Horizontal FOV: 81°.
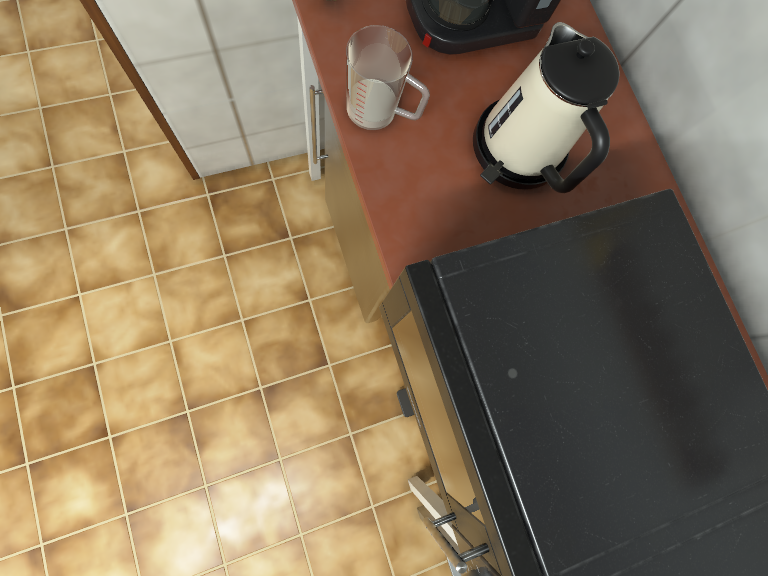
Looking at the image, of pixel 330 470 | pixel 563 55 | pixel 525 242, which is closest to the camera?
pixel 525 242

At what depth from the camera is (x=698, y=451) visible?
0.485 metres

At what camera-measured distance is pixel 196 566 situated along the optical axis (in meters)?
1.398

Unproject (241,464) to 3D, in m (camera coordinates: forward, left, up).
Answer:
(1.477, 0.469, -0.581)

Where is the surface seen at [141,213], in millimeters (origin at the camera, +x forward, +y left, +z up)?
(1616, 873, 268)

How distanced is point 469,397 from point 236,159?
144.6 centimetres

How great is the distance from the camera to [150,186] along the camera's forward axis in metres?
1.642

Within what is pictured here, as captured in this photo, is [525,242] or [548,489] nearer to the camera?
[548,489]

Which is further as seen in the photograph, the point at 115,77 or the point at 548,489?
the point at 115,77

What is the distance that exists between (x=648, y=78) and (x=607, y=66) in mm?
335

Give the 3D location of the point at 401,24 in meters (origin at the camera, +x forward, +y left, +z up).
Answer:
(0.880, -0.034, 0.517)

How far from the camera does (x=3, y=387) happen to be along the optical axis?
4.720 feet

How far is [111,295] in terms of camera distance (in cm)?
154.2

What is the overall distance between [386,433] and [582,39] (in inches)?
50.49

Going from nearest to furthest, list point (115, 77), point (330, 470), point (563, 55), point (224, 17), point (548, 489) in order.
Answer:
point (548, 489), point (563, 55), point (224, 17), point (330, 470), point (115, 77)

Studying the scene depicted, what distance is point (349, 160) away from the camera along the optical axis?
80.5cm

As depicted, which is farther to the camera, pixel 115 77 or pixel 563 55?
pixel 115 77

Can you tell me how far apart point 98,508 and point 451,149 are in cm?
149.7

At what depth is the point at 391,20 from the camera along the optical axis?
0.879 metres

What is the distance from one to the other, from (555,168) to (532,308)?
0.444 m

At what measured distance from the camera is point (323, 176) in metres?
1.735

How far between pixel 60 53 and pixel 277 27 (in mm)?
1156

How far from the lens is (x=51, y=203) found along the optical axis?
158.4 cm
